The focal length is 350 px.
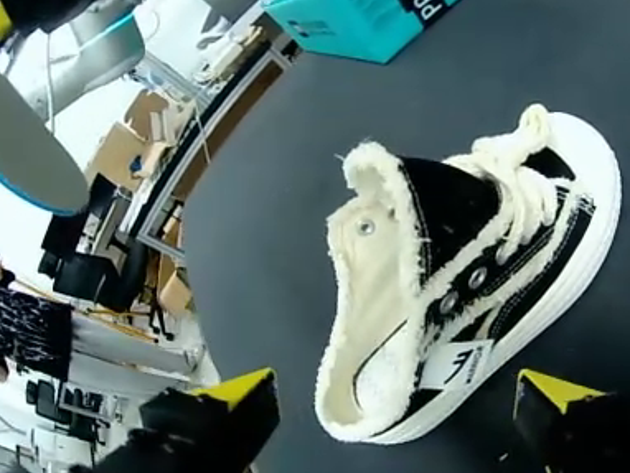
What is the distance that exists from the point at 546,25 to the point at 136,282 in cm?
255.9

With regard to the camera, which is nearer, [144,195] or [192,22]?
[144,195]

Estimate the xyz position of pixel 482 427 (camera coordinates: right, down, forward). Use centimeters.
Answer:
(9.7, 12.0, 17.2)

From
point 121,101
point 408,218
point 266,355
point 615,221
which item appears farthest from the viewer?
point 121,101

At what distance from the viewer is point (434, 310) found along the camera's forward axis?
0.135m

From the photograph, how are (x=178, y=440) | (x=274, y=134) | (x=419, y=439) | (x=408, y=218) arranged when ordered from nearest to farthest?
(x=178, y=440) < (x=408, y=218) < (x=419, y=439) < (x=274, y=134)

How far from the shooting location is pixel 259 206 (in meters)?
0.490

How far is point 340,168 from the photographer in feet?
1.288

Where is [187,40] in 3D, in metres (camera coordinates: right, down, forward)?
(-1.290, -1.784, 2.713)

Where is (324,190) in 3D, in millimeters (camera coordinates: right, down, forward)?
(10, -53, 397)

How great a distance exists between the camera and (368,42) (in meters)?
0.420

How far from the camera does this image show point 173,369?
180.7 centimetres

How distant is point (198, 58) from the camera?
282.5 cm

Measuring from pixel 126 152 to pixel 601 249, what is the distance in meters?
1.922

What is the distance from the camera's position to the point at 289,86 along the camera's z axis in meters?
0.663

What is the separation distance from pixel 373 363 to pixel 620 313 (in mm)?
172

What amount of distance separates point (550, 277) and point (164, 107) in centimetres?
179.7

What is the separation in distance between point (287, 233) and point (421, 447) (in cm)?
27.8

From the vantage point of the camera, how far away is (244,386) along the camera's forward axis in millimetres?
90

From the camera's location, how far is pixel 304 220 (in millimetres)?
397

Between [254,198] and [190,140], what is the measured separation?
1.023 metres

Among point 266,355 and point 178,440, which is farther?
point 266,355

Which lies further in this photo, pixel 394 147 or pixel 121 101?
pixel 121 101
